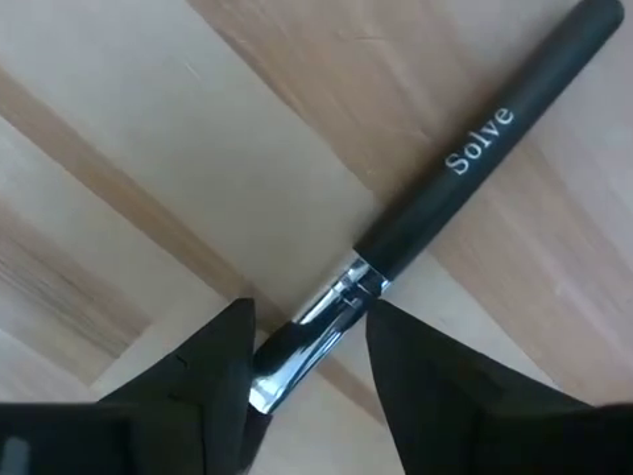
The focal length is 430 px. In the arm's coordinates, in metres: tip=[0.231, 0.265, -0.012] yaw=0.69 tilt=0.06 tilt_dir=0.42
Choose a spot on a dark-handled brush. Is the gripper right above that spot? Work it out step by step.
Dark-handled brush: pixel (479, 145)
Going straight down, the gripper lands at: (310, 313)
Offset right in the picture ~ 0.034 m
Offset up in the picture ~ 0.042 m
Picture right, in the arm's axes = (cos(yaw), sin(yaw)) = (cos(0.69), sin(0.69)) = (0.771, 0.637)
Picture up, in the arm's axes = (-sin(yaw), cos(yaw)) = (-0.637, 0.771)
Move = offset right * picture right + offset up * picture up = 0.034 * (0.771, 0.637) + 0.042 * (-0.637, 0.771) = (-0.001, 0.054) m
Target = tip + move = (0.231, 0.265) + (-0.001, 0.054) = (0.230, 0.319) m
Length of the move = sqrt((-0.001)**2 + 0.054**2) = 0.054 m
Lined up (within 0.02 m)? 0.054 >= 0.02, so no
